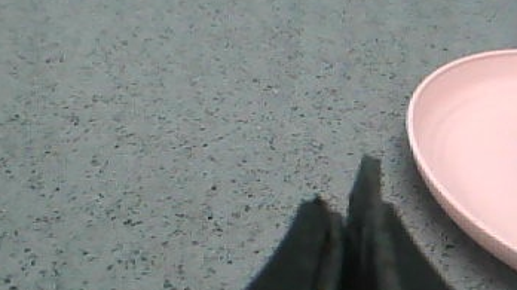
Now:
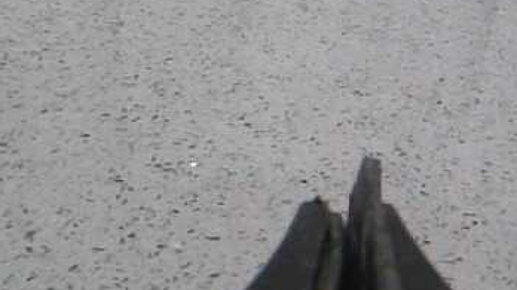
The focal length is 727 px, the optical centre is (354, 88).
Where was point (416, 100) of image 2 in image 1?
[190, 220]
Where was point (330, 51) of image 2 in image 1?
[104, 174]
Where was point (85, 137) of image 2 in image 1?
out of view
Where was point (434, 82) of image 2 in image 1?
[209, 193]
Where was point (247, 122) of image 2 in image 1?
[15, 288]
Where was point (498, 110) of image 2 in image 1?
[269, 216]
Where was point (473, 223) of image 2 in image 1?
out of view
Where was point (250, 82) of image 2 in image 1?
[18, 233]
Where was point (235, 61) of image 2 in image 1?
[2, 208]
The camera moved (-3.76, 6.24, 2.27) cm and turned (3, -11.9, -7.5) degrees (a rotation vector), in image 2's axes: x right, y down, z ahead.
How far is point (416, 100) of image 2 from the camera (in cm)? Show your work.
In image 1: (190, 220)
Lens distortion: small
Without the rotation = (190, 220) rotated by (-3, 11.9, 7.5) degrees = (325, 243)
Shift in y = 243 - 100 = 143 px
Pixels from centre = 243 - 88 = 155 px
Depth = (focal length · move down - pixels from centre · move ahead) / shift = (727 · 6.24 - 155 · 2.27) / 143 = (4536.48 - 351.85) / 143 = 4184.63 / 143 = 29.3 cm
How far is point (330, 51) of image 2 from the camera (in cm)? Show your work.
In image 1: (104, 174)
Lens distortion: small
Without the rotation = (104, 174) rotated by (-3, 11.9, 7.5) degrees = (251, 185)
Shift in y = 185 - 51 = 134 px
Pixels from centre = 185 - 88 = 97 px
Depth = (focal length · move down - pixels from centre · move ahead) / shift = (727 · 6.24 - 97 · 2.27) / 134 = (4536.48 - 220.19) / 134 = 4316.29 / 134 = 32.2 cm
